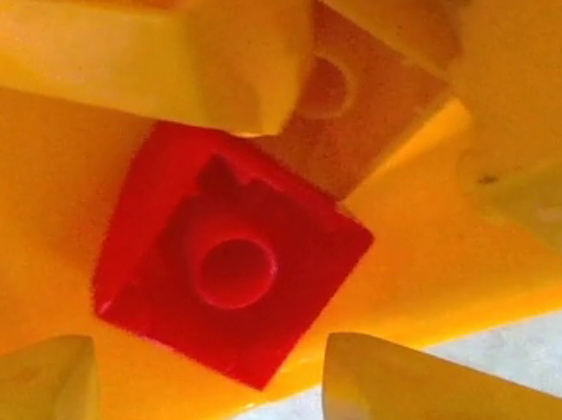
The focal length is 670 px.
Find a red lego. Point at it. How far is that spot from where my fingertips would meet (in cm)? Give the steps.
Where the fingertips would meet: pixel (207, 368), depth ≈ 9.3 cm
Red lego: pixel (226, 256), depth ≈ 10.3 cm
Ahead = object depth - fingertip depth = 10.3 - 9.3 = 1.0 cm
Right of the fingertips ≈ 0.3 cm
Down from the fingertips ≈ -1.3 cm
Straight-line distance = √(ahead² + right² + down²) = √(1.0² + 0.3² + (-1.3)²) = 1.7 cm
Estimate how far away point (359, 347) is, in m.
0.083
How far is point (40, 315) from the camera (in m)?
0.106
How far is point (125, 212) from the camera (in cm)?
11.2
